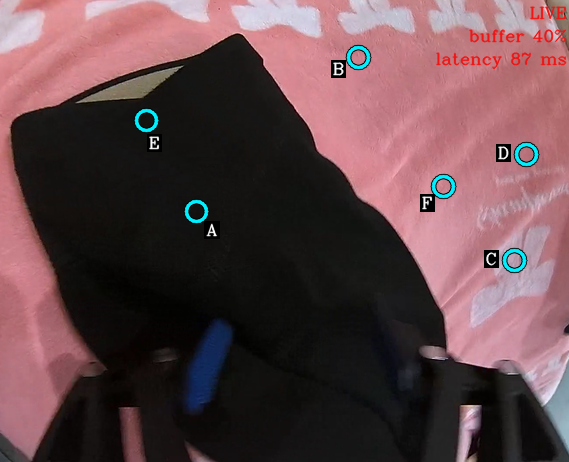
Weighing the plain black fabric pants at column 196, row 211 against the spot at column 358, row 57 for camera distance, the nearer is the plain black fabric pants at column 196, row 211.
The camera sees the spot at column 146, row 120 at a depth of one hundred seventeen millimetres.
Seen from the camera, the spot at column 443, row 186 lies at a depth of three hundred fifty-one millimetres.
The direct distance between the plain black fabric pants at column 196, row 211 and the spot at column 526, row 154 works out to five hundred twenty-seven millimetres.
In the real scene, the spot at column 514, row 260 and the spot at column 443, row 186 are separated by two hundred ninety millimetres, point to point.
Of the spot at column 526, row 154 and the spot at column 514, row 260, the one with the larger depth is the spot at column 514, row 260.
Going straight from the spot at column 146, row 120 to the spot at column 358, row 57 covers two hundred seventy-five millimetres.
